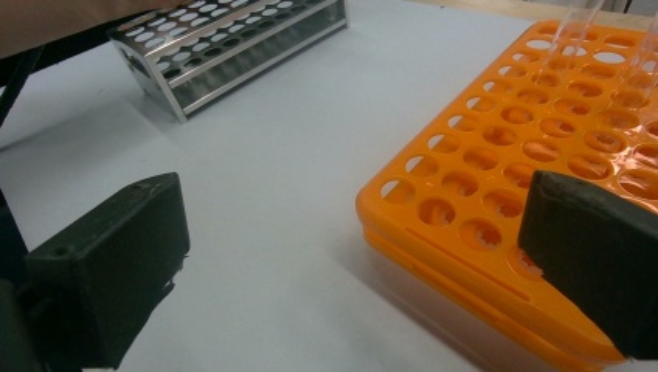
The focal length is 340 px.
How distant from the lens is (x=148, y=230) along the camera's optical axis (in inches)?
2.82

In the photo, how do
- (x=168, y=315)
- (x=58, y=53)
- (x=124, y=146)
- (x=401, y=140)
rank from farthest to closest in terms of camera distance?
(x=58, y=53), (x=124, y=146), (x=401, y=140), (x=168, y=315)

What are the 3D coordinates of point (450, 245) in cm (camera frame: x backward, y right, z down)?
(-15.0, 5.4, 2.7)

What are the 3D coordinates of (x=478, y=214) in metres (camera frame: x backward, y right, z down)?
(-0.157, 0.070, 0.014)

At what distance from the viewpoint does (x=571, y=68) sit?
22.2 centimetres

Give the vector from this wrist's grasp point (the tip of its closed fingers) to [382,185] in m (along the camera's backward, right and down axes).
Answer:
(-0.068, 0.020, -0.007)

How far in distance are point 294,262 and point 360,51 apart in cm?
26.7

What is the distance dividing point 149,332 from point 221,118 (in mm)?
205

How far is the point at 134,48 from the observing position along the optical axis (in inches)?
11.80

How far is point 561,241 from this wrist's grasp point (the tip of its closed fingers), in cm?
5.7

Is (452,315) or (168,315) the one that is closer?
(452,315)

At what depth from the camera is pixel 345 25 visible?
425mm

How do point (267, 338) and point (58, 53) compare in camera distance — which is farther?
point (58, 53)

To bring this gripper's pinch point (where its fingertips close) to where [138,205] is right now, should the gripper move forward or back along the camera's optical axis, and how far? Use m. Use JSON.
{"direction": "back", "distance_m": 0.042}

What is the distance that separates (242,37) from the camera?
344mm

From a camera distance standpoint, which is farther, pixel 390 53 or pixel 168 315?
pixel 390 53

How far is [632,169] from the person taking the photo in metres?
0.16

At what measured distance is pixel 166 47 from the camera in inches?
11.52

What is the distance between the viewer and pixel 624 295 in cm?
6.3

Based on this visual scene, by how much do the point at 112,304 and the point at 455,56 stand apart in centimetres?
36.6

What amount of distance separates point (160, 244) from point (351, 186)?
18.1 centimetres

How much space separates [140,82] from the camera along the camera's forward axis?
37.2 cm

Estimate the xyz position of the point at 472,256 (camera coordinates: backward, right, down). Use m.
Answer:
(-0.144, 0.062, 0.030)

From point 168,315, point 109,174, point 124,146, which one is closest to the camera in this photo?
point 168,315

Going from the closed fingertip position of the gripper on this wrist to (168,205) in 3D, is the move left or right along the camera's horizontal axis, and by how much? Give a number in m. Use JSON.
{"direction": "left", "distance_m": 0.046}
